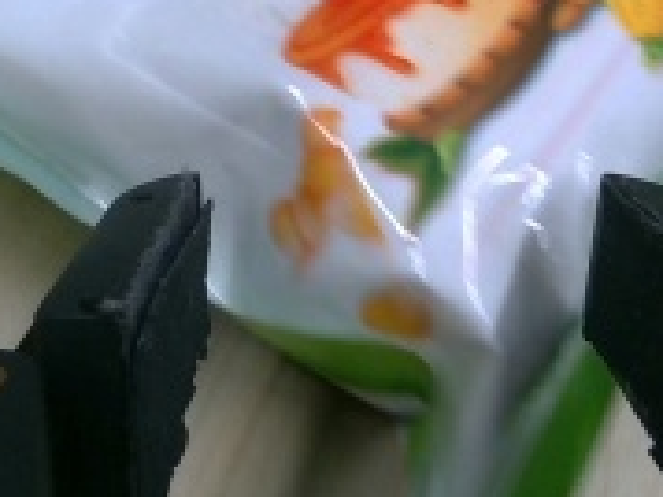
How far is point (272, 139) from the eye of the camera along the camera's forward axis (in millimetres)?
96

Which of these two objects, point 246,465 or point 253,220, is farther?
point 246,465

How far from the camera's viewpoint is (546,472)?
9.8cm

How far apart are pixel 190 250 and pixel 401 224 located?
2.4cm

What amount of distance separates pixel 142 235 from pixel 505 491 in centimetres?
5.2

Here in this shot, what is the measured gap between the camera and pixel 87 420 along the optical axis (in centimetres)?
7.0

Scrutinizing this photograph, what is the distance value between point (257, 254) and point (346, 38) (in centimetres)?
2.9

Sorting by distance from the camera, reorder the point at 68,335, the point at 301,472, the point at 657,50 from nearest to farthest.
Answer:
the point at 68,335 → the point at 657,50 → the point at 301,472

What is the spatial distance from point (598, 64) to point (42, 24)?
0.247ft

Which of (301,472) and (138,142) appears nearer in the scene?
(138,142)

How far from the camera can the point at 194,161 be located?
103 mm

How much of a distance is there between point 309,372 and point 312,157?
0.180 ft

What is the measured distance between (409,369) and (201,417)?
5.0 cm

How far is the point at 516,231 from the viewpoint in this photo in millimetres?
95

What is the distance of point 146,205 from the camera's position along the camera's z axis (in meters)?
0.087

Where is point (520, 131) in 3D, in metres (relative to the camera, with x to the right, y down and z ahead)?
(0.023, -0.014, 0.097)

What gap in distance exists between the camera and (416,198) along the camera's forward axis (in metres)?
0.092

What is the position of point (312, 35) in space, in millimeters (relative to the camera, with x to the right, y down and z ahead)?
(-2, -27, 99)

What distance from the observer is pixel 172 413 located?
82mm

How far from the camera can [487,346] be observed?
0.300ft

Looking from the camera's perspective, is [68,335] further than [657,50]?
No

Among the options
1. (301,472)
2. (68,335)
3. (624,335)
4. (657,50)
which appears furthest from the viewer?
(301,472)

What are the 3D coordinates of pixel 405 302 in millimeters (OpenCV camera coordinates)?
(8, 6, 92)
